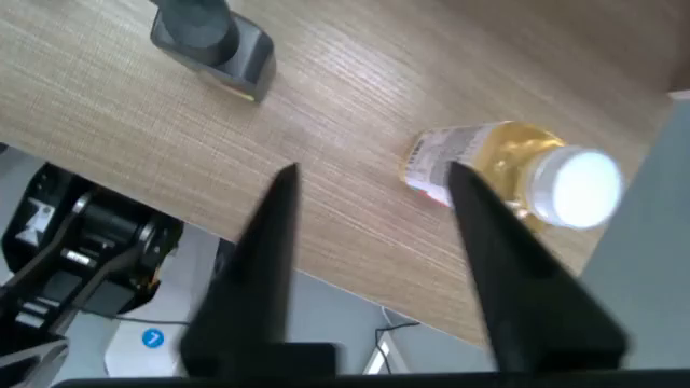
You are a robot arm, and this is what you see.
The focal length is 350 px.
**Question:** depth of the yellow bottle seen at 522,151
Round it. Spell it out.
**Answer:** nineteen centimetres

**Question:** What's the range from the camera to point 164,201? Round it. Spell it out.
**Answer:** thirty centimetres

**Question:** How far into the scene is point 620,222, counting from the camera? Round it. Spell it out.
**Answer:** one hundred thirty centimetres

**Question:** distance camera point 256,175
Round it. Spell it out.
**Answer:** thirty-one centimetres

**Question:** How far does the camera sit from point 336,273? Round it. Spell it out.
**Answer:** thirty-four centimetres

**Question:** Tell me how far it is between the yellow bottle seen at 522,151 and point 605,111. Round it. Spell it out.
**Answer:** twenty-six centimetres

